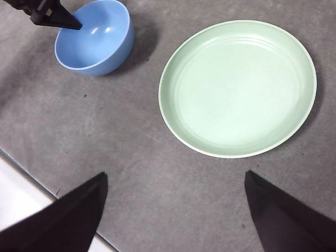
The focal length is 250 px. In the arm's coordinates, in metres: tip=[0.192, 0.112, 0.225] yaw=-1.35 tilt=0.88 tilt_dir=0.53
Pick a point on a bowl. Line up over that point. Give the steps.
Bowl: pixel (94, 36)
Going straight down, the gripper lands at: (234, 217)
Gap right in the image ~ -0.215 m
Gap up in the image ~ 0.304 m
Image right, in the arm's axes = (cos(yaw), sin(yaw)) = (cos(-1.35), sin(-1.35)) = (0.219, -0.976)
Image up, in the arm's axes = (-sin(yaw), cos(yaw)) = (0.976, 0.219)
Move = gap right * image right + gap up * image up = -0.215 * (0.219, -0.976) + 0.304 * (0.976, 0.219) = (0.250, 0.276) m
New position = tip + move = (0.192, 0.112) + (0.250, 0.276) = (0.442, 0.388) m
Distance to move = sqrt(0.250**2 + 0.276**2) = 0.372 m
Lined up before moving (within 0.02 m)? 0.372 >= 0.02, so no
